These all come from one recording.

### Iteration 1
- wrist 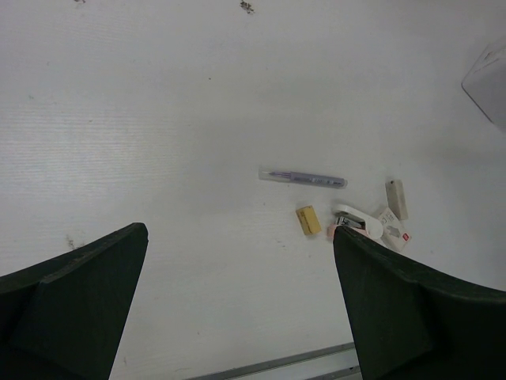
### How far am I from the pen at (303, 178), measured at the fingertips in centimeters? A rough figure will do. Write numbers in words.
Twenty-four centimetres


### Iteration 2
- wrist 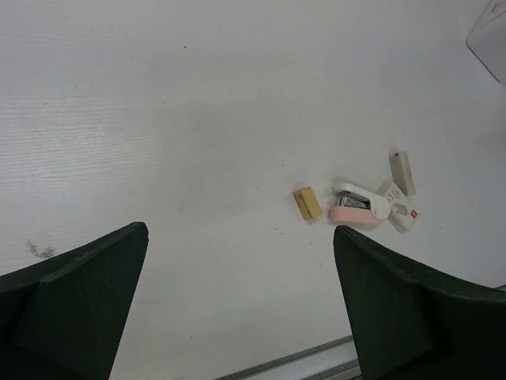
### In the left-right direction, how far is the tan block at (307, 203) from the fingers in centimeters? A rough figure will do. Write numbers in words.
Right by six centimetres


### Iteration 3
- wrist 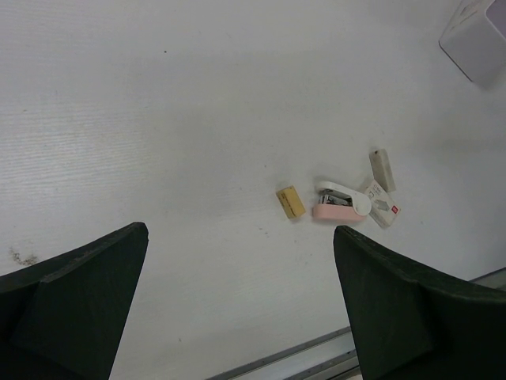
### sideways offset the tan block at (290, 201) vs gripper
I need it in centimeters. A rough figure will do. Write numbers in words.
Right by five centimetres

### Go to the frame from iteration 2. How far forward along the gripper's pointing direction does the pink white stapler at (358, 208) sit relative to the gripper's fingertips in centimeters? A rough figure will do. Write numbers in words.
Twelve centimetres

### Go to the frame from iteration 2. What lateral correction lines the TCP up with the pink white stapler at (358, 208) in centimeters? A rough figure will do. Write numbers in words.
Right by twelve centimetres

